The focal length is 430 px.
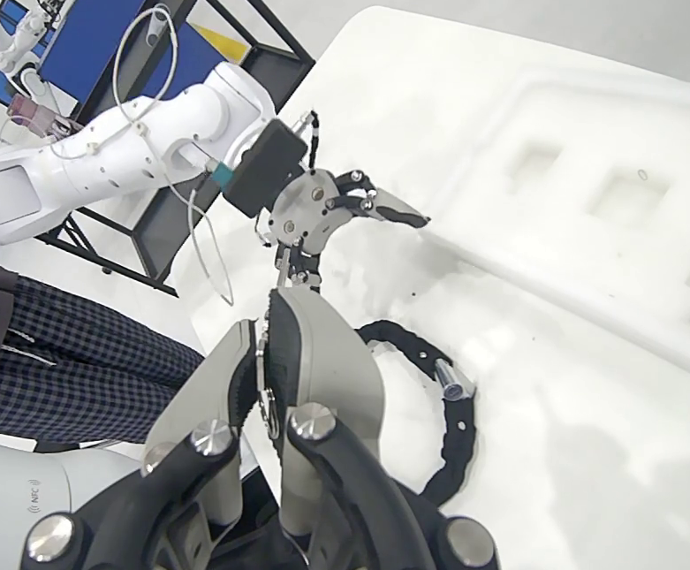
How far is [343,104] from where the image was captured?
709mm

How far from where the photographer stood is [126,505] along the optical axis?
65 mm

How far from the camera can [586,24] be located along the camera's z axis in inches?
48.21

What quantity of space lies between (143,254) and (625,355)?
1.41m

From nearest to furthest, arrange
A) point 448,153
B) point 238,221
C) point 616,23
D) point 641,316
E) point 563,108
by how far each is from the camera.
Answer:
1. point 641,316
2. point 563,108
3. point 448,153
4. point 238,221
5. point 616,23

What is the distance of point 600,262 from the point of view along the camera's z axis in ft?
1.26

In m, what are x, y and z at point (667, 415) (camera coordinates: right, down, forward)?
(0.247, 0.100, 0.344)

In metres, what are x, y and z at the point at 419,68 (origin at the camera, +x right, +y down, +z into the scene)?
(0.100, -0.307, 0.636)

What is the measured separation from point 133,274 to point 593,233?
1125mm

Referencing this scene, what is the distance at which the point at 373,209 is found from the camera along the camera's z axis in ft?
1.25

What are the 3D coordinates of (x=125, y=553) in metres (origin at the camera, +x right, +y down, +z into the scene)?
(-0.033, 0.041, 0.056)

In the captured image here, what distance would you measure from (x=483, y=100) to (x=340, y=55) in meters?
0.34

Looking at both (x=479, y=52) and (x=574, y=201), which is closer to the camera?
(x=574, y=201)

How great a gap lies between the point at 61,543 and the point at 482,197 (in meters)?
0.47

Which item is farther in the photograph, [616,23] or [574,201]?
[616,23]

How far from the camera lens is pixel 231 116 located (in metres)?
0.40

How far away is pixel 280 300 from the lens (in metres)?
0.12

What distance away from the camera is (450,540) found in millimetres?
68

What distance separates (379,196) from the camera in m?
0.38

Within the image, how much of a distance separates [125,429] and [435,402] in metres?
0.82

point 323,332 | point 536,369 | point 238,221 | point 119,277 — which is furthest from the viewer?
point 119,277

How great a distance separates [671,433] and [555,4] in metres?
1.36

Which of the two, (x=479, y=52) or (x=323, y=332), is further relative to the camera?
(x=479, y=52)
